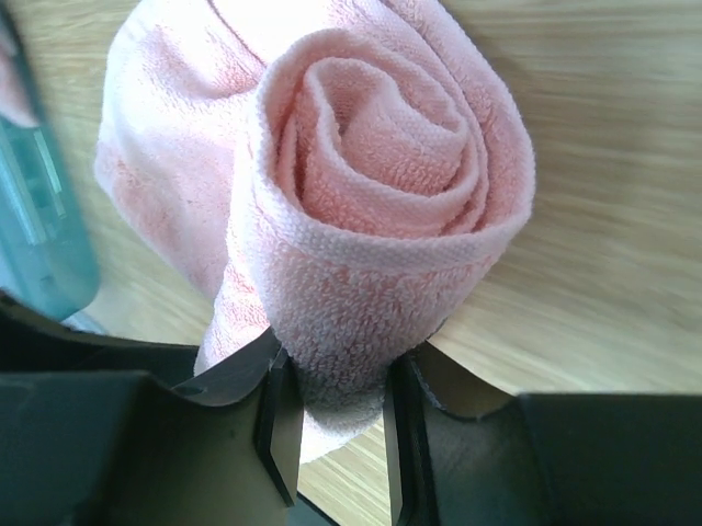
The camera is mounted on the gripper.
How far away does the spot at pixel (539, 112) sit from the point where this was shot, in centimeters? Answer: About 12.6 centimeters
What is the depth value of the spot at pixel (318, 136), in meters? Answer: About 0.085 meters
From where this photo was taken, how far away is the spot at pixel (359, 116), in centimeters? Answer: About 9.3 centimeters
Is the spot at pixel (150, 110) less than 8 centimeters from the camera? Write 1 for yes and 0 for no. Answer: 0
